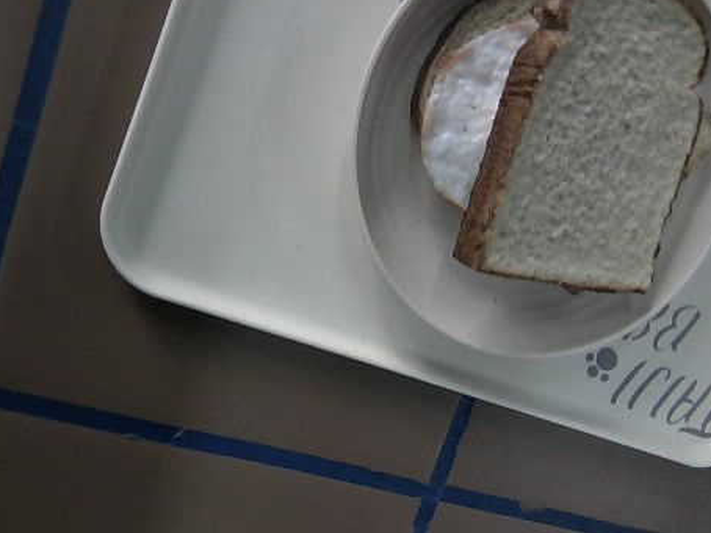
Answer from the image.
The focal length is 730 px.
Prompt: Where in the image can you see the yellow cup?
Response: No yellow cup in this image

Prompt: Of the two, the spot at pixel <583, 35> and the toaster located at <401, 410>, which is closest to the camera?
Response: Toaster not found

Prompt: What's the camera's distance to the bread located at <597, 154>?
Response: ~32.3 cm

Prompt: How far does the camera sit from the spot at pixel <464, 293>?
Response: ~38.3 cm

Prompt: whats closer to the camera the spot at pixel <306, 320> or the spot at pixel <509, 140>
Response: The spot at pixel <509, 140>

